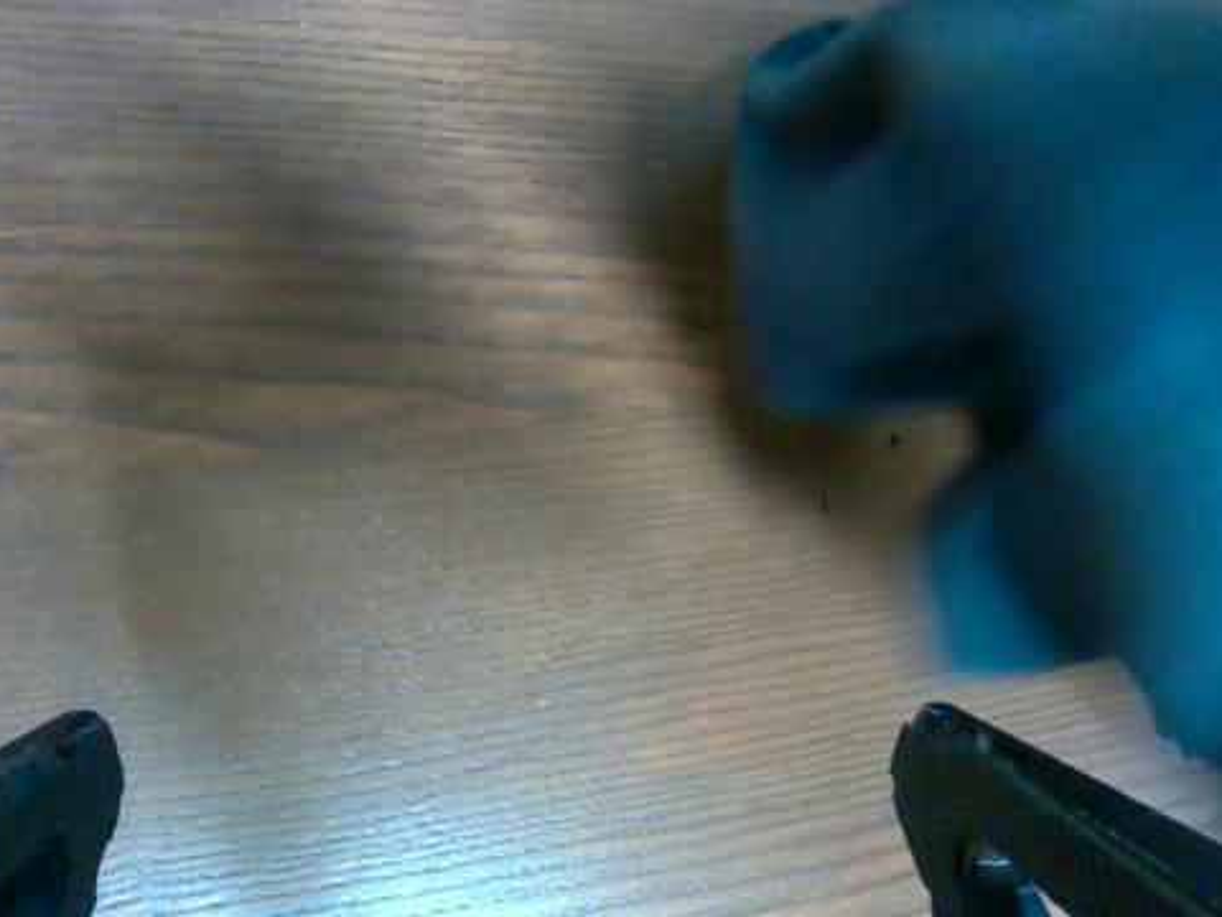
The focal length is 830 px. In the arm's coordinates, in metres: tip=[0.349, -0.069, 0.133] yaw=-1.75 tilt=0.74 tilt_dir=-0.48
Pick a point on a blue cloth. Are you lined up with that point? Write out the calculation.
Blue cloth: at (1027, 179)
Where the gripper would land, going straight down: (371, 698)
Error right in the image ≈ 0.119 m
Error up in the image ≈ 0.111 m
Image right, in the arm's axes = (cos(yaw), sin(yaw)) = (cos(-1.75), sin(-1.75)) = (-0.178, -0.984)
Image up, in the arm's axes = (-sin(yaw), cos(yaw)) = (0.984, -0.178)
Move = error right * image right + error up * image up = 0.119 * (-0.178, -0.984) + 0.111 * (0.984, -0.178) = (0.088, -0.137) m
Target = tip + move = (0.349, -0.069) + (0.088, -0.137) = (0.437, -0.206) m
Distance to move = sqrt(0.088^2 + (-0.137)^2) = 0.163 m
Lined up (within 0.02 m)? 0.163 >= 0.02, so no
